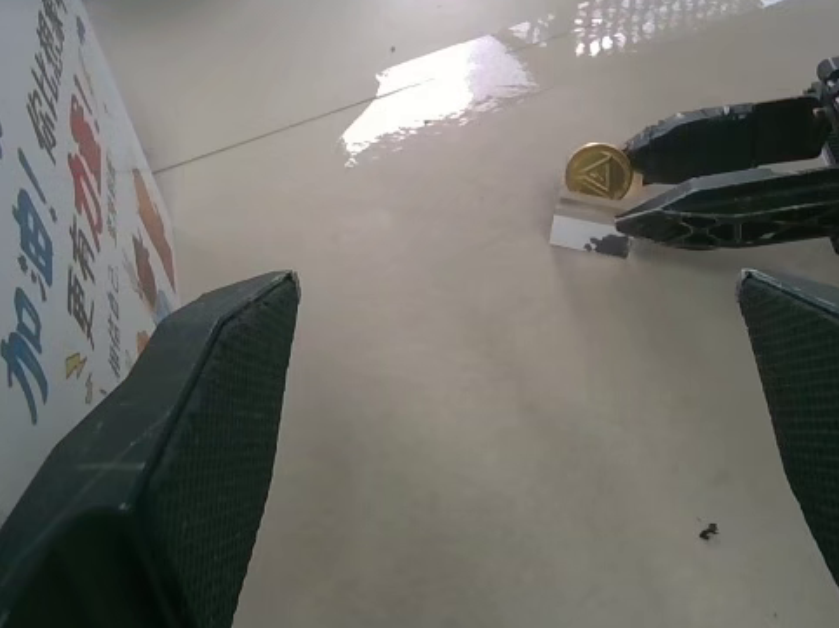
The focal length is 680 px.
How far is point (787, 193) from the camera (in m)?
0.217
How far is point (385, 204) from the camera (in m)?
0.276
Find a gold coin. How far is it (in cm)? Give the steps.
Pixel: (597, 173)
Edges: (567, 163), (632, 176)
Apparent size = √((632 - 567)² + (176 - 163)²) = 66 px
Physical size ≈ 2.6 cm
Depth = focal length · physical size / apparent size = 680 · 2.6 / 66 = 26.8 cm
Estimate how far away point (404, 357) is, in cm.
22.3
